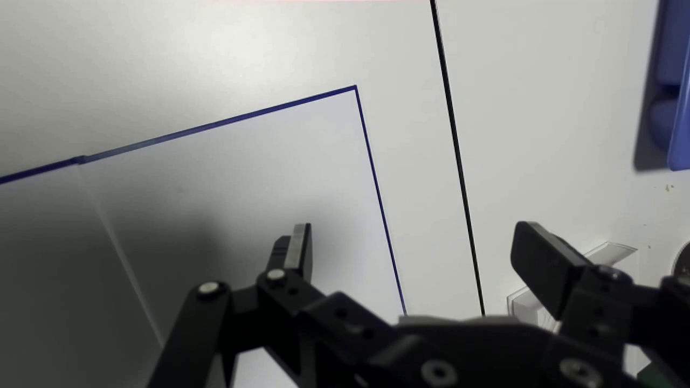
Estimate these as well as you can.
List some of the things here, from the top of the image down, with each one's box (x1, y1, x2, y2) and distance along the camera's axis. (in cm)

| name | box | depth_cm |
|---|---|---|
| blue plastic bin | [650, 0, 690, 171] | 45.1 |
| black round object | [673, 244, 690, 278] | 58.2 |

